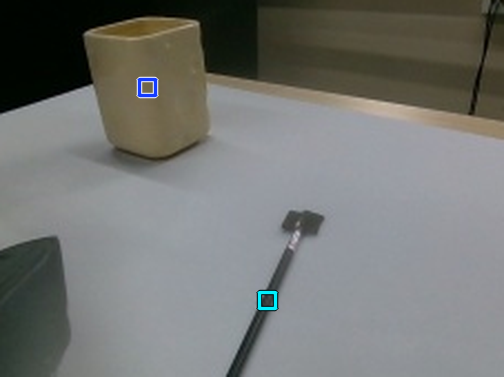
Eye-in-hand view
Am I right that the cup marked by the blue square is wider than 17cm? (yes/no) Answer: no
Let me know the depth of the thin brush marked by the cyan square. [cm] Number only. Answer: 26.9
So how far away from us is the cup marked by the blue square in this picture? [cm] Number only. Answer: 40.2
